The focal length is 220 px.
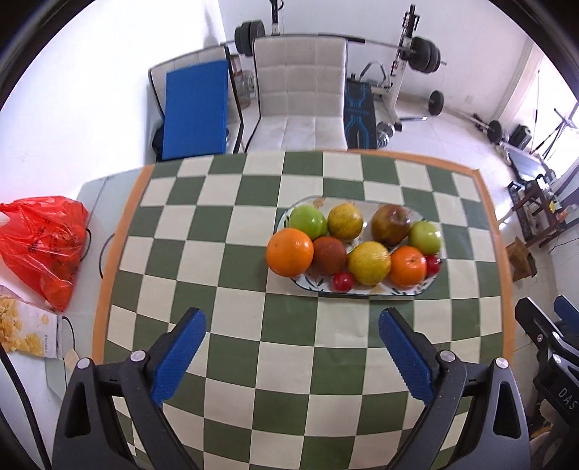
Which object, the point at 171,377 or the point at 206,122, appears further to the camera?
the point at 206,122

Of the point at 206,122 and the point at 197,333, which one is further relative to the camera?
the point at 206,122

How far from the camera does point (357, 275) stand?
284 millimetres

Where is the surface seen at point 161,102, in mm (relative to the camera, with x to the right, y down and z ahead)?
(-638, -702, 788)

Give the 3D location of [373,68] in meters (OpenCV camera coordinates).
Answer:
(0.723, -1.530, 1.369)

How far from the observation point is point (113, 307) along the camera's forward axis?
32.0cm

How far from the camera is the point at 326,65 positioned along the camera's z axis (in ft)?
2.262

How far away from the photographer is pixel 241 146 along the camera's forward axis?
907 mm

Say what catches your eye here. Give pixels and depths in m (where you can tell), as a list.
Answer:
- brown fruit (329,255): 0.284 m
- padded chair (299,94): 0.828 m
- oval patterned plate (362,291): 0.294 m
- red apple (391,224): 0.294 m
- snack packet (25,334)
- red plastic bag (43,246)

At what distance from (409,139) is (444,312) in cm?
162.8

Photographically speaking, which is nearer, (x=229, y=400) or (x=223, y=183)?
(x=229, y=400)

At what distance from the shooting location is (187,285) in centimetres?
33.5

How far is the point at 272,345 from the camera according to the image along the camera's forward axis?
29.5 cm

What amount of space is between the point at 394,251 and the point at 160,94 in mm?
1161

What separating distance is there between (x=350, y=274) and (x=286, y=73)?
902 millimetres

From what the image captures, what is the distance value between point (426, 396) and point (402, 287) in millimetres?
269

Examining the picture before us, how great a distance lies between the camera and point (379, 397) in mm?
254

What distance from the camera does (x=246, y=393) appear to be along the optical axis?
0.876ft
